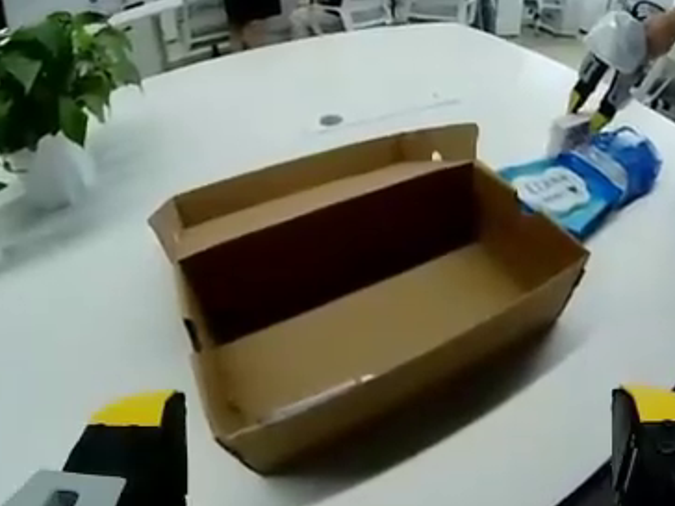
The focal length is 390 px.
Operator: How much is the distance from the brown cardboard shoe box located at (369,282) to the spot at pixel (254,149) in millimetres? Reply in plain English.
Robot: Close to 319 millimeters.
Operator: Range to the brown cardboard shoe box located at (369,282) in millimetres? Reply in plain English.
Robot: I'd estimate 374 millimeters.
Operator: Depth estimate for the spot at pixel (254,149), please. Use millimetres. Reply in plain English.
Robot: The camera is 580 millimeters from the spot at pixel (254,149).
Operator: Please compare the spot at pixel (486,132) and the spot at pixel (410,410) and say which is nearer to the camera. Reply in plain English.
Robot: The spot at pixel (410,410) sits closer.
Operator: how far between the spot at pixel (464,39) and the spot at pixel (410,410)
Use millimetres. Reply in plain English.
Robot: It comes to 1069 millimeters.
Operator: Let me know the depth of the spot at pixel (666,364). Use millimetres. Reply in plain English.
Robot: 261 millimeters from the camera.
Operator: Is it the spot at pixel (464,39) or the spot at pixel (351,469) that's closer to the camera? Reply in plain English.
Robot: The spot at pixel (351,469) is in front.
Operator: How much is the distance from the spot at pixel (351,469) to the spot at pixel (486,132) in millimetres? Reply in plain English.
Robot: Straight line: 522 millimeters.
